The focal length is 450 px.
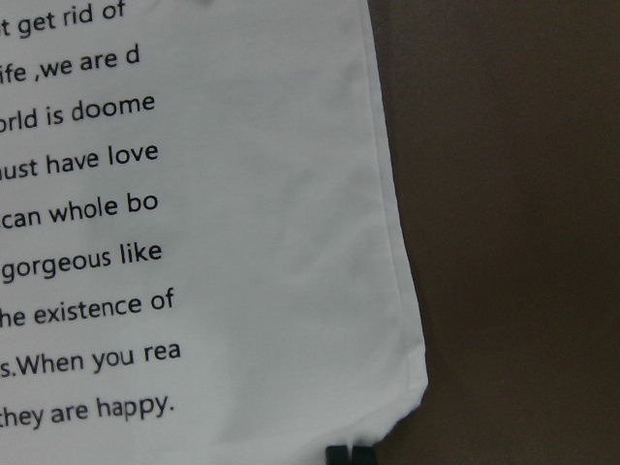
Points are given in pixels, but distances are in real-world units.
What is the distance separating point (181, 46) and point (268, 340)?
0.14 metres

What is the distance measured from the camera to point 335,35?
202 millimetres

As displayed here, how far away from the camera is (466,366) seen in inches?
7.69

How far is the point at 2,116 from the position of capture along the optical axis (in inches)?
8.16

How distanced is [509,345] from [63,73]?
23.6 cm

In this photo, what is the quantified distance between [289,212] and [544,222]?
112 mm

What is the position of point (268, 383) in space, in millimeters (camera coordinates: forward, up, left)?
(198, -67, 19)

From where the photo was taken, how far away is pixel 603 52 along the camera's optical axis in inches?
7.74

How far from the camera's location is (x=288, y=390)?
0.20 m

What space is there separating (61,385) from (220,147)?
130 mm

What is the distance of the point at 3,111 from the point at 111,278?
0.307 ft

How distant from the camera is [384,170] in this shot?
19.9cm

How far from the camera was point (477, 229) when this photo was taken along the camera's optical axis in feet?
0.65

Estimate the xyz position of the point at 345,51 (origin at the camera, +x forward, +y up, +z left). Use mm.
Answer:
(201, 81, -15)

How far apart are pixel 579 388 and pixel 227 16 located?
227 millimetres

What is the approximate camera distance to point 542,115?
0.20 metres

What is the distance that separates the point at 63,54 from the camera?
0.679 feet

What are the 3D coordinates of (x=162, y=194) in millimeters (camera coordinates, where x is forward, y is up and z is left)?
(203, 17, 67)
